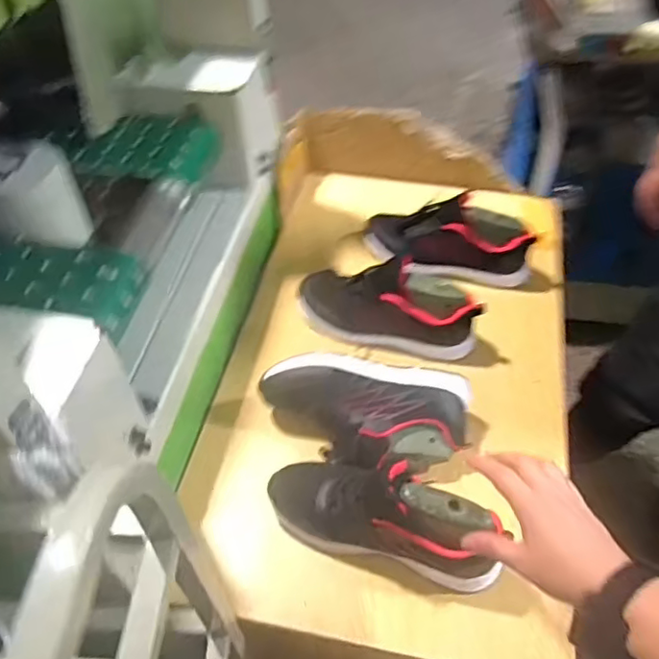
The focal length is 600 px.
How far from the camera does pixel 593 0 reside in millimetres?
1069

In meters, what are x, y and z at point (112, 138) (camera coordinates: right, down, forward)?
(-0.297, -0.262, 0.827)

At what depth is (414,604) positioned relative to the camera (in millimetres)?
658

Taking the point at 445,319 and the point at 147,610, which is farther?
the point at 445,319

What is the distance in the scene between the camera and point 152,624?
351 millimetres

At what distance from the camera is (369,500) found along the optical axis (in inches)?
24.98

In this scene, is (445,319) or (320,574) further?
(445,319)

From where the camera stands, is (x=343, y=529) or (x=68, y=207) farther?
(x=68, y=207)

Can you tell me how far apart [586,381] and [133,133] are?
100.9 cm

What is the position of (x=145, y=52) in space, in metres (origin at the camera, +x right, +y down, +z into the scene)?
(-0.264, -0.398, 0.865)

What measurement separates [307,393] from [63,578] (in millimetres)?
539

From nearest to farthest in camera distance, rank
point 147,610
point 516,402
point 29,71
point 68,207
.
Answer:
point 147,610 → point 68,207 → point 516,402 → point 29,71

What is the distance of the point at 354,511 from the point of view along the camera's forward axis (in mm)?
650

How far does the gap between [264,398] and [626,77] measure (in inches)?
51.80

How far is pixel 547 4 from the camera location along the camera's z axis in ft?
3.67

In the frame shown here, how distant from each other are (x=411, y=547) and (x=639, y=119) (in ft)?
4.60

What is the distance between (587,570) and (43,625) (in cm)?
39.5

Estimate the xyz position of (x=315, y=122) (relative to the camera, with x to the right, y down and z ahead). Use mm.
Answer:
(-26, -390, 1137)

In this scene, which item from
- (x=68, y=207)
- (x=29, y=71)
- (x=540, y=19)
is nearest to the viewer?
(x=68, y=207)

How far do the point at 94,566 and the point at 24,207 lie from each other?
1.824 feet

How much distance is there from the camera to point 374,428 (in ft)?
2.47

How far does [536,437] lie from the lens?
31.42 inches

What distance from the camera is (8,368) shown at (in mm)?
429
